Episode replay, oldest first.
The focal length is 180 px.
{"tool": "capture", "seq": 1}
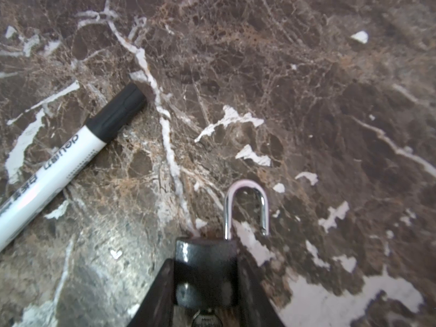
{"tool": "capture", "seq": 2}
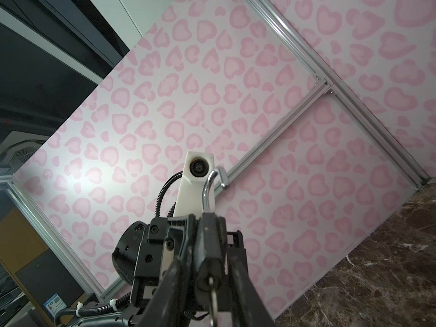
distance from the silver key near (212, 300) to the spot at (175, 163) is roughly 58.7 cm
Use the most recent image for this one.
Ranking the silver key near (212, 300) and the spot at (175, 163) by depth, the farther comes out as the spot at (175, 163).
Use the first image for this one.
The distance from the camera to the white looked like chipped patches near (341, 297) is 10.4 cm.
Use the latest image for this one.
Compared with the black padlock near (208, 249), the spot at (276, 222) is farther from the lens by 55.8 cm.
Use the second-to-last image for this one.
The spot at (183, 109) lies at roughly 12.2 cm from the camera.
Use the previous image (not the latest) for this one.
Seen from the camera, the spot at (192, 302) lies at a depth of 8.4 cm.
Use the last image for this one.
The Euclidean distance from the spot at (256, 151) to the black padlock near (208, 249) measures 54.2 cm.
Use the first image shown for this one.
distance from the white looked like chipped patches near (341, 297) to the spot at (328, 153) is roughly 7.5 cm
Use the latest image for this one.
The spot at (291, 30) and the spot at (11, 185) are 108.0 cm apart.
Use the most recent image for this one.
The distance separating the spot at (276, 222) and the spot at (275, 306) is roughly 26.9 cm.
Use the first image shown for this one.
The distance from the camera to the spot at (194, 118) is 12.1 cm.
